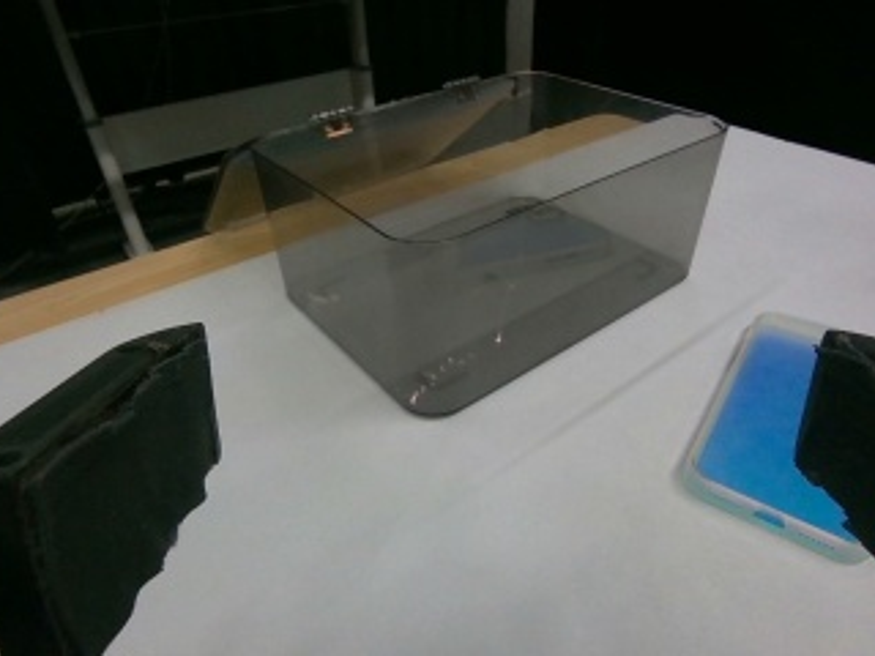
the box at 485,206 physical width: 25 cm
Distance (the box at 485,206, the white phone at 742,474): 29 cm
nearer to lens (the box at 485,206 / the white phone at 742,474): the white phone
